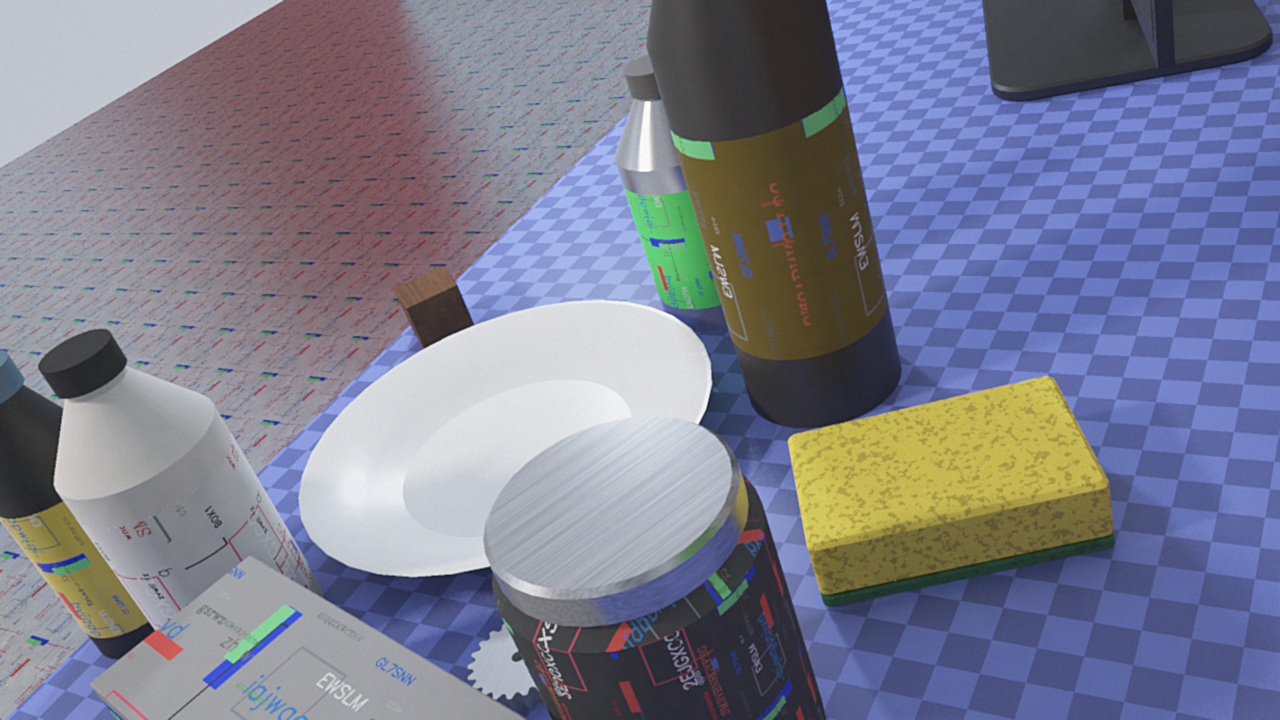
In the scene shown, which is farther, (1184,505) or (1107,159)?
(1107,159)

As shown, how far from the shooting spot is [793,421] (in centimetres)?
56.3

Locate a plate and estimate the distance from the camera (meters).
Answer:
(484,424), 0.637 meters

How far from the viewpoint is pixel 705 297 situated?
0.645m

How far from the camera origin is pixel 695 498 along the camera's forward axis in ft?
1.155

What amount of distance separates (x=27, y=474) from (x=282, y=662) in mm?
172

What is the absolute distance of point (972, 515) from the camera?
0.440m

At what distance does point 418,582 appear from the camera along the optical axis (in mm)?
550

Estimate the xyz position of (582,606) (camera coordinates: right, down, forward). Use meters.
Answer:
(-0.016, 0.069, 0.335)

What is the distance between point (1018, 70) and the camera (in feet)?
2.618

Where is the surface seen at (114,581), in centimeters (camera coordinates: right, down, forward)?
(-23.9, 10.1, 54.4)

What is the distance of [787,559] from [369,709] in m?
0.185

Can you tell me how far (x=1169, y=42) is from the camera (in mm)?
583

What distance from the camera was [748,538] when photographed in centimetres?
35.7

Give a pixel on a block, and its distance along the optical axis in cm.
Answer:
(434, 307), 71.8 cm

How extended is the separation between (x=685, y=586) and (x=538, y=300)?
0.426 meters

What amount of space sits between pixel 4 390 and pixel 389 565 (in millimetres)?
177

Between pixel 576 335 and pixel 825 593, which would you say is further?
pixel 576 335

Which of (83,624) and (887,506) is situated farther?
(83,624)
